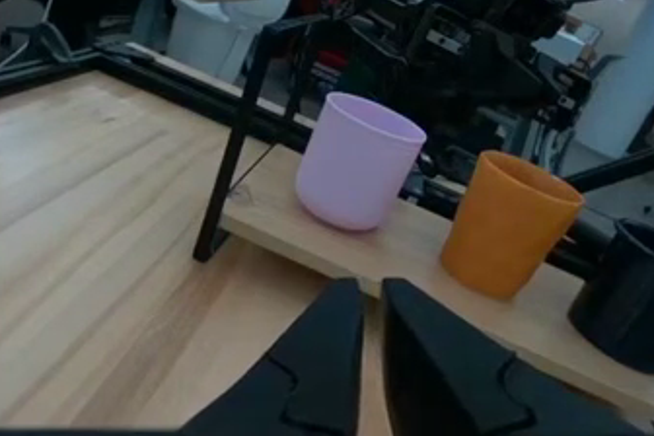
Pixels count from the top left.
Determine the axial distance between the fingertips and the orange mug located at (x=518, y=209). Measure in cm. 35.6 cm
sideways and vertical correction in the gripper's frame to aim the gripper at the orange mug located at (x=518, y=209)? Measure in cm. Right 13.9 cm / down 11.2 cm
